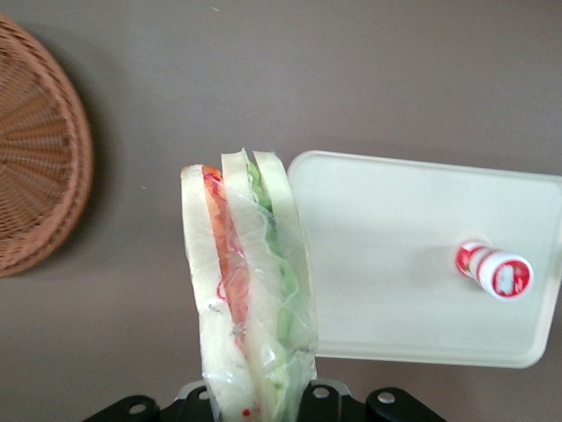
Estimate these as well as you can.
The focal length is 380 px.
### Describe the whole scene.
A black gripper at the bottom of the view is at a wrapped sandwich with white bread and red and green fillings. Behind it on a grey surface is a pale rectangular tray with a small red-and-white cylindrical item on it. Part of a round brown wicker basket shows at the left edge.

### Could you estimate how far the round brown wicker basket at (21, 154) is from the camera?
I'd estimate 44.1 centimetres.

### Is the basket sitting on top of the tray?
No, the basket is on the table surface, away from the tray.

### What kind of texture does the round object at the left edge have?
A woven wicker texture

